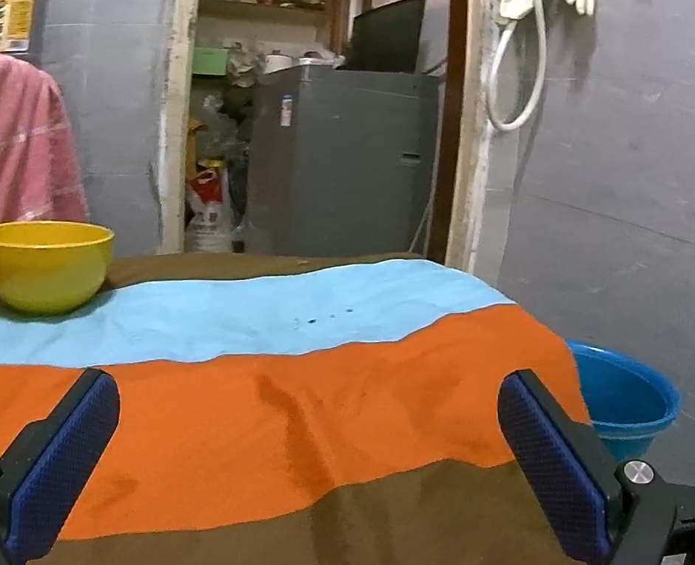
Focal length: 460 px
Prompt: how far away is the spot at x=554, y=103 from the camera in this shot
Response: approximately 0.942 metres

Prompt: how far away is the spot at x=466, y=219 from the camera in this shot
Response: approximately 1.115 metres

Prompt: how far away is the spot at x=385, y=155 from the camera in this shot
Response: approximately 1.374 metres

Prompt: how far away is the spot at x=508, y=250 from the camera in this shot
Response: approximately 1.149 metres

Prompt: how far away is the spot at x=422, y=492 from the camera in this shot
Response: approximately 0.209 metres

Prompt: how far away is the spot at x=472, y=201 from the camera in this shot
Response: approximately 1.095 metres

